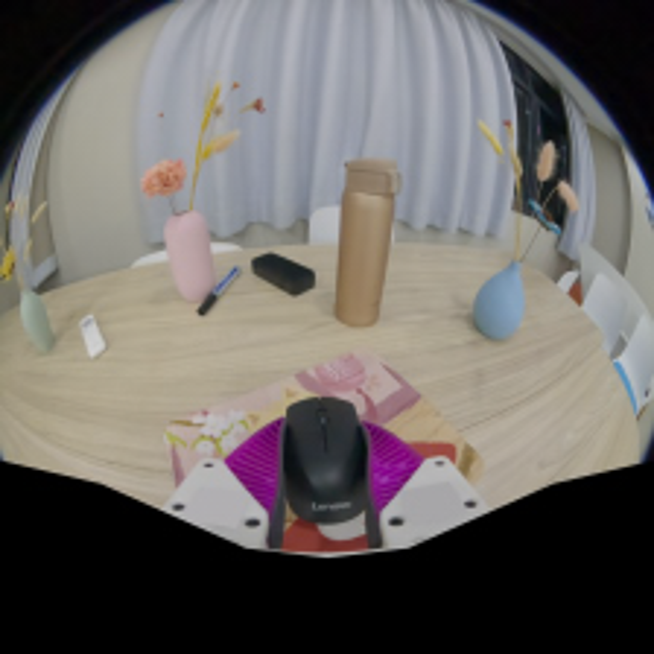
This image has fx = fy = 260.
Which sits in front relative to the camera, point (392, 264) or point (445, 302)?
Point (445, 302)
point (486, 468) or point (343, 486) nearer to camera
Point (343, 486)
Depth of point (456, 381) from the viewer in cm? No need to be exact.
Approximately 28 centimeters
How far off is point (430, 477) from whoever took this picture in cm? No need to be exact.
Approximately 8 centimeters
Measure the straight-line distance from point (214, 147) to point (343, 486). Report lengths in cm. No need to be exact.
Approximately 36 centimeters
